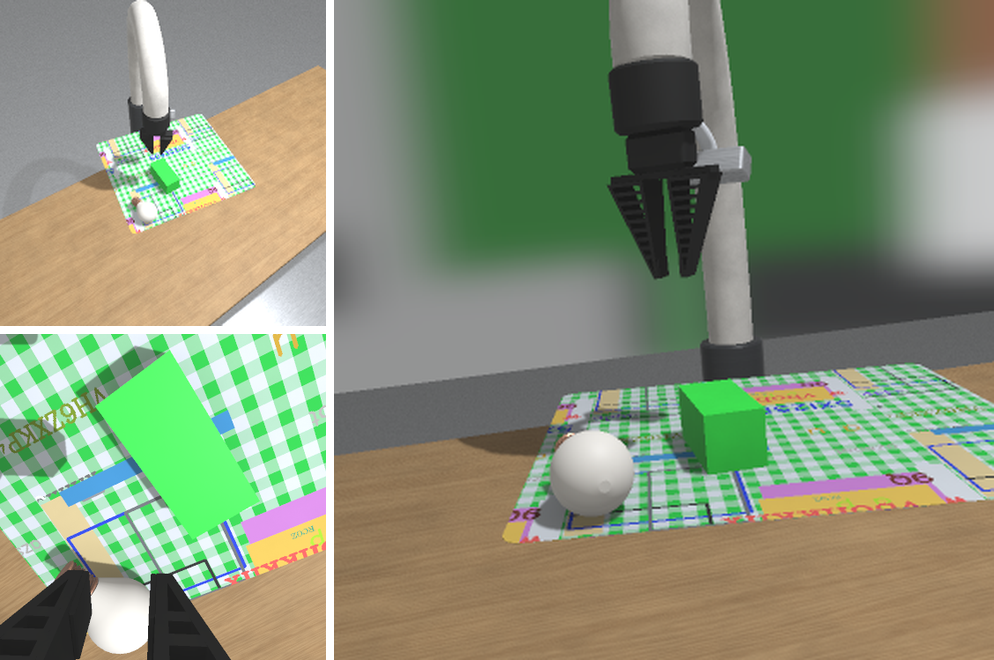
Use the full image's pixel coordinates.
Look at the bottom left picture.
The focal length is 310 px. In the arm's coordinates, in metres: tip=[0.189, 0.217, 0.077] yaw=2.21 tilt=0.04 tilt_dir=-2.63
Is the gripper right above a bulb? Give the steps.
Bulb: pixel (116, 612)
Where the gripper would land: (144, 457)
Offset right in the image ~ -0.017 m
Offset up in the image ~ -0.105 m
Image right, in the arm's axes = (cos(yaw), sin(yaw)) = (cos(2.21), sin(2.21)) = (-0.597, 0.803)
Image up, in the arm's axes = (-sin(yaw), cos(yaw)) = (-0.803, -0.597)
Move = offset right * image right + offset up * image up = -0.017 * (-0.597, 0.803) + (-0.105) * (-0.803, -0.597) = (0.094, 0.049) m
Goal = tip + move = (0.189, 0.217) + (0.094, 0.049) = (0.283, 0.266) m
Distance to move = sqrt(0.094**2 + 0.049**2) = 0.106 m
Lined up (within 0.02 m)? 0.106 >= 0.02, so no
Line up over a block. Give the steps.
Block: pixel (178, 446)
Where the gripper would land: (144, 457)
Offset right in the image ~ 0.022 m
Offset up in the image ~ 0.021 m
Image right, in the arm's axes = (cos(yaw), sin(yaw)) = (cos(2.21), sin(2.21)) = (-0.597, 0.803)
Image up, in the arm's axes = (-sin(yaw), cos(yaw)) = (-0.803, -0.597)
Move = offset right * image right + offset up * image up = 0.022 * (-0.597, 0.803) + 0.021 * (-0.803, -0.597) = (-0.030, 0.005) m
Goal = tip + move = (0.189, 0.217) + (-0.030, 0.005) = (0.159, 0.222) m
Distance to move = sqrt((-0.030)**2 + 0.005**2) = 0.030 m
Lined up before moving (within 0.02 m)? 0.030 >= 0.02, so no
